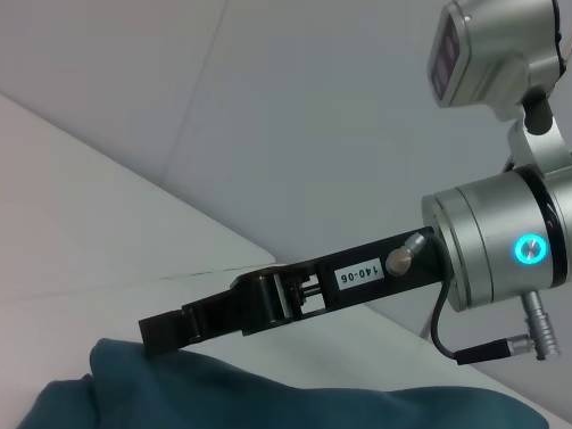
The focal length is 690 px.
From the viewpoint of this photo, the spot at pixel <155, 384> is 35.9 cm away.
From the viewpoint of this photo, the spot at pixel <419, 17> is 74.6 cm away.
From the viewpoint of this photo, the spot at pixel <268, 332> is 58.0 cm away.
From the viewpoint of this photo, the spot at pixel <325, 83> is 79.8 cm away.
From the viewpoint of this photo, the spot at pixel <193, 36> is 87.8 cm away.
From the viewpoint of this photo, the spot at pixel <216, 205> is 86.8 cm away.
